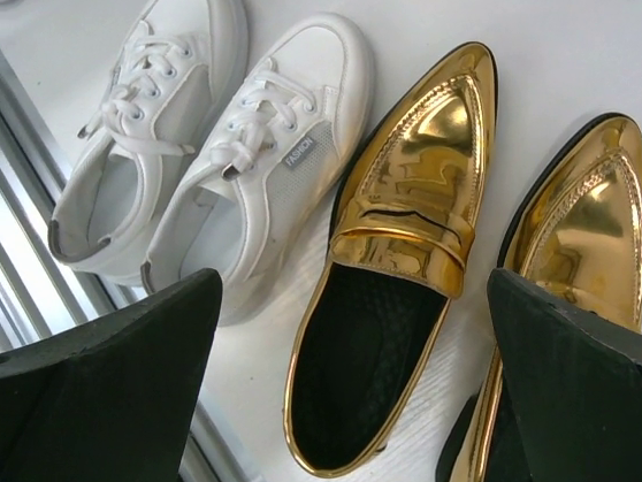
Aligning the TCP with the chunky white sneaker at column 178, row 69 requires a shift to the left.
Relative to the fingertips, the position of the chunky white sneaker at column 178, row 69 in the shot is higher.
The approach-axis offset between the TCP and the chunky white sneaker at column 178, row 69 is 0.190 metres.
